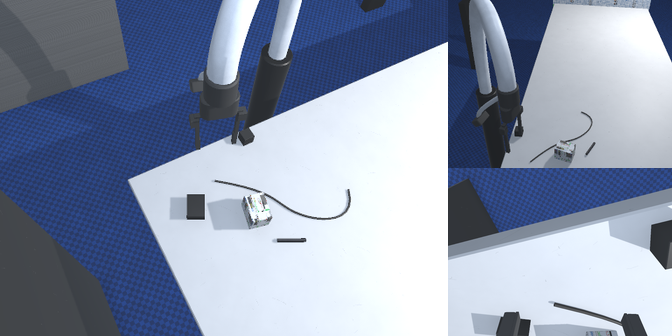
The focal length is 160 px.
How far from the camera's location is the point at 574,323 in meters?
0.227

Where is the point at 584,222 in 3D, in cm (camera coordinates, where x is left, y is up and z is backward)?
(-2.1, 2.5, -13.9)

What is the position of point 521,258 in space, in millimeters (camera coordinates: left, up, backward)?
(37, -7, -157)

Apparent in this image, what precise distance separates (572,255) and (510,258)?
59 millimetres

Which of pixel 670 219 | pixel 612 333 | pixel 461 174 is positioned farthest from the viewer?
pixel 461 174

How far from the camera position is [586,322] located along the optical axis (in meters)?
0.225

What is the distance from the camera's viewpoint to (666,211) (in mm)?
131

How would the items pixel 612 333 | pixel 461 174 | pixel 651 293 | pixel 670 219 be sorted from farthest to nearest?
pixel 461 174 > pixel 612 333 > pixel 651 293 > pixel 670 219

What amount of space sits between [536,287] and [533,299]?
23mm

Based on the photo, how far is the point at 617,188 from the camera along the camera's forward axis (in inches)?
31.16

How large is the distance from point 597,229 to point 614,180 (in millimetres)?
742

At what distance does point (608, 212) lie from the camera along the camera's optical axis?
0.463 ft

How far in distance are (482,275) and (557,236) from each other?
90mm

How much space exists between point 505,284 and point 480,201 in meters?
0.764

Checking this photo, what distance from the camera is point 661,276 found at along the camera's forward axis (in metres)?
0.174

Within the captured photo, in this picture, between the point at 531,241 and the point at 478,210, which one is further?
the point at 478,210

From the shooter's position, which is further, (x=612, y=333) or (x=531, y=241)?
(x=612, y=333)

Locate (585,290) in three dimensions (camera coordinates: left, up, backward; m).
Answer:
(-0.029, -0.044, -0.185)

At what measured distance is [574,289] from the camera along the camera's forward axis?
0.184 meters

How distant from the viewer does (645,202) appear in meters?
0.138

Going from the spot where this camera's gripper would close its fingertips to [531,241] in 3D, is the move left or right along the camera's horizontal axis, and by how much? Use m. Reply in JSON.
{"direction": "left", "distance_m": 0.034}

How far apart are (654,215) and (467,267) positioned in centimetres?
17.8

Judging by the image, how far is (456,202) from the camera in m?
0.635

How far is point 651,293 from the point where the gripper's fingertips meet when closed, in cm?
12.6

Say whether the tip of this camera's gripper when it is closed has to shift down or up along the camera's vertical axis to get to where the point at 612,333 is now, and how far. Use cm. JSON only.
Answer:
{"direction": "down", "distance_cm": 7.3}

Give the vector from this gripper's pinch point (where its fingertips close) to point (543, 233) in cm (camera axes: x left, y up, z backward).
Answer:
(2.2, 6.2, -2.7)

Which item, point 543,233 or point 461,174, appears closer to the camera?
point 543,233
